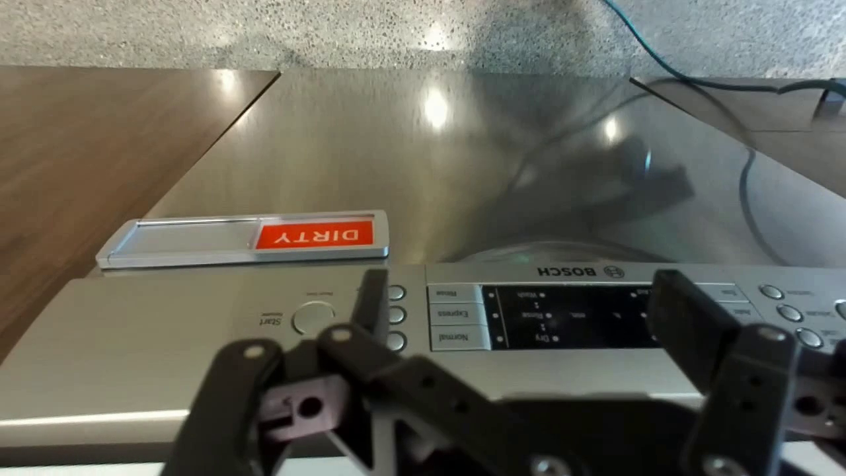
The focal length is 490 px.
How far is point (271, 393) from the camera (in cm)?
9.9
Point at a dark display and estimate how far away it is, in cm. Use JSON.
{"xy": [575, 318], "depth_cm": 25.6}
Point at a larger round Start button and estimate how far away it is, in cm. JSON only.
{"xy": [313, 318], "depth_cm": 25.0}
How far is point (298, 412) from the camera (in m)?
0.114
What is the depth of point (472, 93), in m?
0.743
